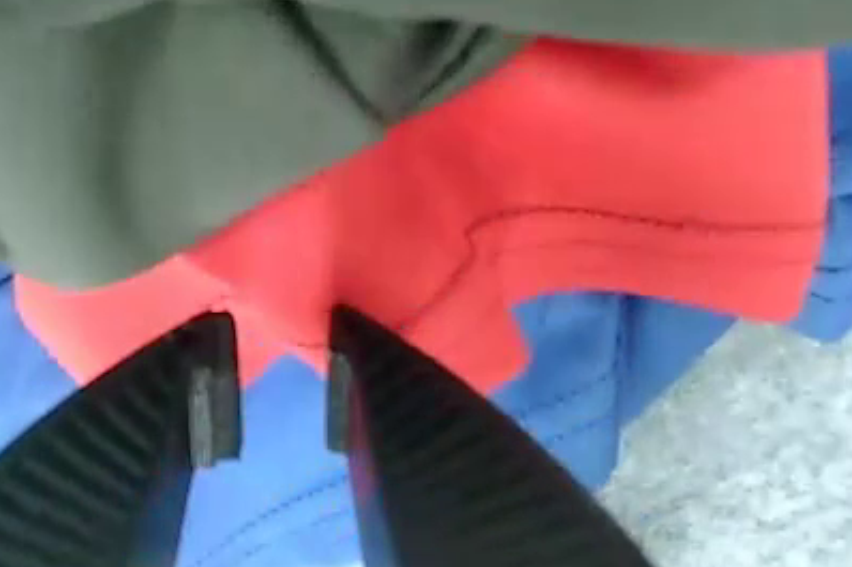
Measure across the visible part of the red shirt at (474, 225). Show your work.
Actual size ≈ 12.3 cm
Endpoints: (33, 333), (828, 140)
Size in pixels = sqrt((828 - 33)^2 + (333 - 140)^2) = 818 px
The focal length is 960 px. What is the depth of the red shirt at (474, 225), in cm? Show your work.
Depth = focal length * actual size / size in pixels = 960 * 12.3 / 818 = 14.4 cm
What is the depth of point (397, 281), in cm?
14.6
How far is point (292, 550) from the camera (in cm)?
20.0
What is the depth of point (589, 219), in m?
0.147
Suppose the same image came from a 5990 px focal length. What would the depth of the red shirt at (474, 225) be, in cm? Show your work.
Depth = focal length * actual size / size in pixels = 5990 * 12.3 / 818 = 90.1 cm
